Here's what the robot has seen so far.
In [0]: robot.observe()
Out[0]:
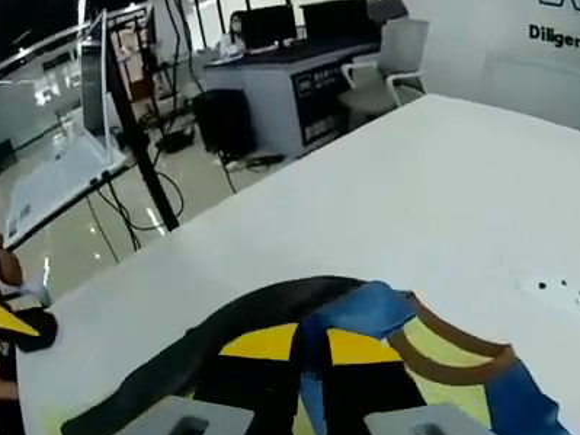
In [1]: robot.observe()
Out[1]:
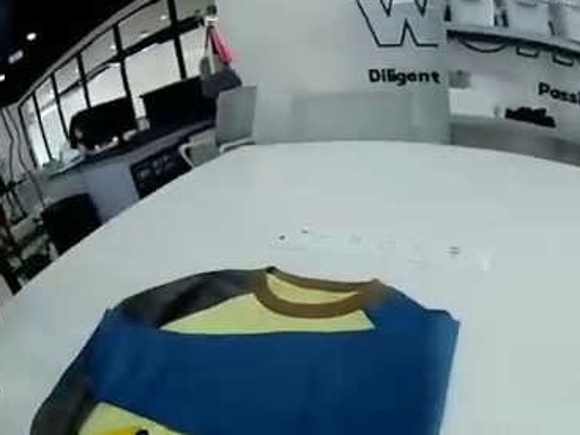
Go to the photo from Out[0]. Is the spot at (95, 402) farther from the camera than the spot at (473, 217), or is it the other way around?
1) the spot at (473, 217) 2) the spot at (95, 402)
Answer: 1
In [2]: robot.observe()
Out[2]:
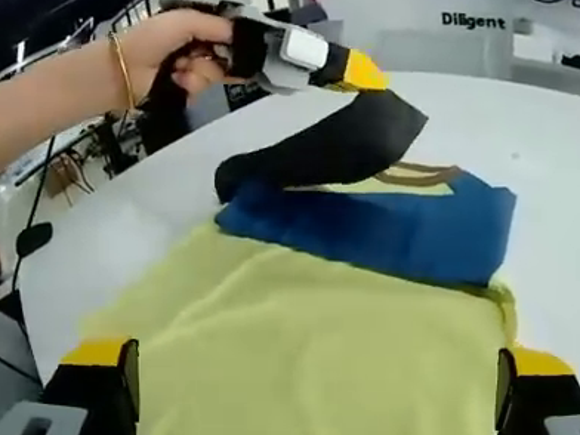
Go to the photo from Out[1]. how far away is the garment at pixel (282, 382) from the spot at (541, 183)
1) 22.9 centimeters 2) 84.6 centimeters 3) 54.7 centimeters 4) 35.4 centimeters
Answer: 3
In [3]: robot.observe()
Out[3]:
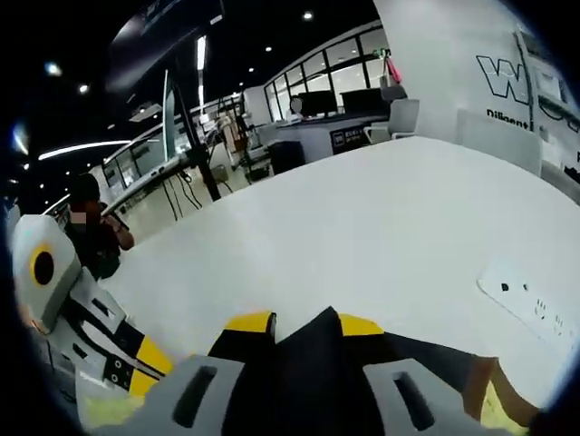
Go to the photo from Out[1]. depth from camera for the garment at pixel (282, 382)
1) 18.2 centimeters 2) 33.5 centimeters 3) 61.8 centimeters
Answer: 1
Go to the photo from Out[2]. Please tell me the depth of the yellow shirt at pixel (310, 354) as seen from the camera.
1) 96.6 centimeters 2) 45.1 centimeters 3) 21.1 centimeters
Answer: 3
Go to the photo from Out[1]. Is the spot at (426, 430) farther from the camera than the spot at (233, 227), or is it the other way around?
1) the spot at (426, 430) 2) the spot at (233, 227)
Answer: 2
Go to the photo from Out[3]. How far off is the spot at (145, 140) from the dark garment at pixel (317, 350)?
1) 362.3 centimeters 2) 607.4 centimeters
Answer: 2
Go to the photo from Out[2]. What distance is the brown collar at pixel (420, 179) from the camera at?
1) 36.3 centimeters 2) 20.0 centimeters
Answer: 1
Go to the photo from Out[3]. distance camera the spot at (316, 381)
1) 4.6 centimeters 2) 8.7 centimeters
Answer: 2
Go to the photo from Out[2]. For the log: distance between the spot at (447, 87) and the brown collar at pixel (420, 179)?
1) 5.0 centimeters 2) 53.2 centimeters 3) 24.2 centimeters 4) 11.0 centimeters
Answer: 2
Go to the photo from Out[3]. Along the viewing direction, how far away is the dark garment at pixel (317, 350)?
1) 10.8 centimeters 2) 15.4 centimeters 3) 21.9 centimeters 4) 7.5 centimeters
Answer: 1
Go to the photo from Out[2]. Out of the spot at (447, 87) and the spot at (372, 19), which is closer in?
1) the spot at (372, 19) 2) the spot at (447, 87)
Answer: 2
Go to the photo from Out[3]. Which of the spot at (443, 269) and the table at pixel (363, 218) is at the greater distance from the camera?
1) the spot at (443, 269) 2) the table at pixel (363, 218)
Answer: 2
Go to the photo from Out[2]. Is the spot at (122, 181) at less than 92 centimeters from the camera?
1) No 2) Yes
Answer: 2
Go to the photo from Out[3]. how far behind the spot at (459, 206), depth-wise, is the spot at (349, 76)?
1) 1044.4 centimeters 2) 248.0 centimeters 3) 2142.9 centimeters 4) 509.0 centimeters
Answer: 2
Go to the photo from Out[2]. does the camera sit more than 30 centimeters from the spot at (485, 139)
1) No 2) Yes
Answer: 2
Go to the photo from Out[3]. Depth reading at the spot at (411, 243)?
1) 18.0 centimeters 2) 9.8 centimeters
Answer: 1
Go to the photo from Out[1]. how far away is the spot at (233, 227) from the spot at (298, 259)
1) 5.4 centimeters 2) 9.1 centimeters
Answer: 2
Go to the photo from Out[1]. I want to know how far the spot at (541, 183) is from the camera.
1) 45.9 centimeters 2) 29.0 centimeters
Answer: 1
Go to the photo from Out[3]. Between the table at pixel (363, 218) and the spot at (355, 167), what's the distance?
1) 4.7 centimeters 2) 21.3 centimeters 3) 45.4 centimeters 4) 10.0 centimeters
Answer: 2
